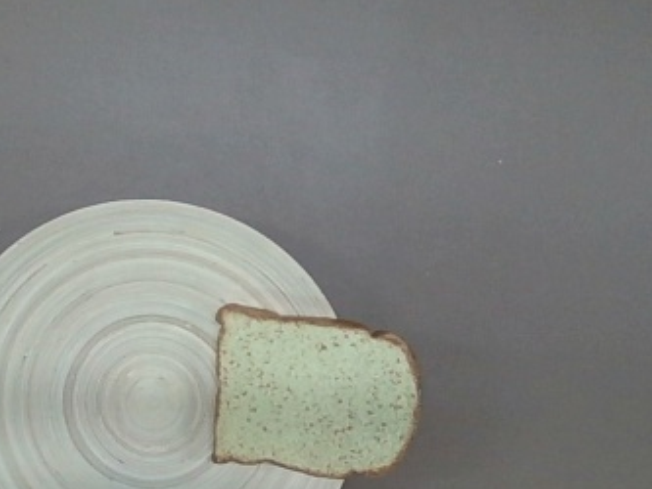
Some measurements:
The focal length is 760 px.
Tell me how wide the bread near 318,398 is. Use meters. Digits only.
0.139
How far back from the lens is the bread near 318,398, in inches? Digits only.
20.5
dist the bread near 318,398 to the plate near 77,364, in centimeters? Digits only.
17.9
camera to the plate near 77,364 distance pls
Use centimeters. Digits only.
56.2
